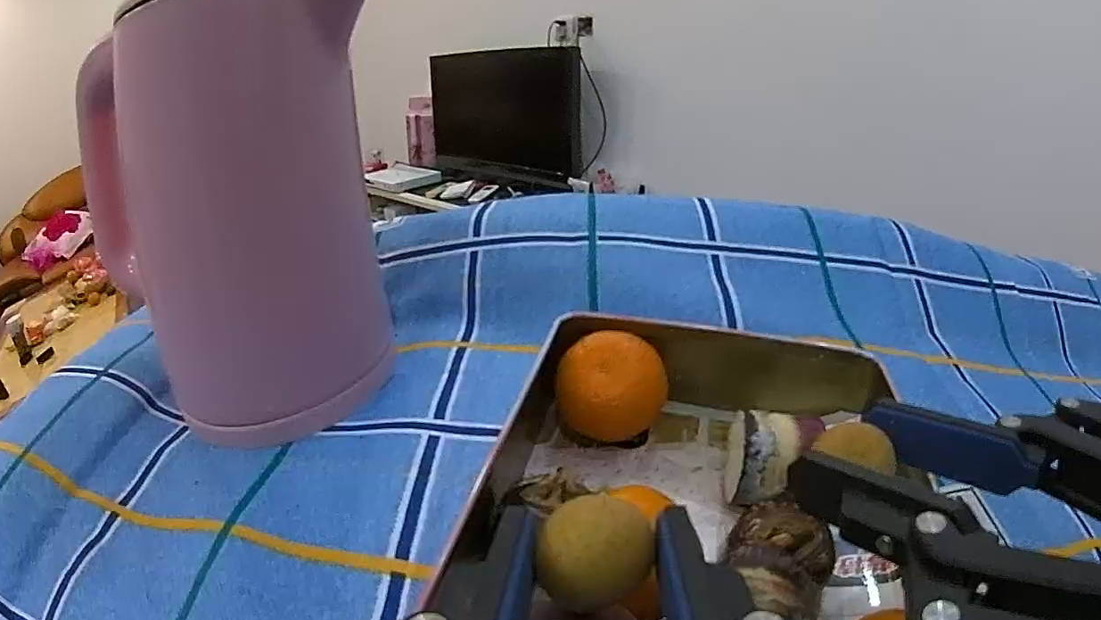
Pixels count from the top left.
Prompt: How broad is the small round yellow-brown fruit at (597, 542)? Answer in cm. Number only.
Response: 2.6

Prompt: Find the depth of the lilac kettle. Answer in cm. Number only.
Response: 16.8

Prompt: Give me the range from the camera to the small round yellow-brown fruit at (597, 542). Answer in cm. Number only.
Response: 10.8

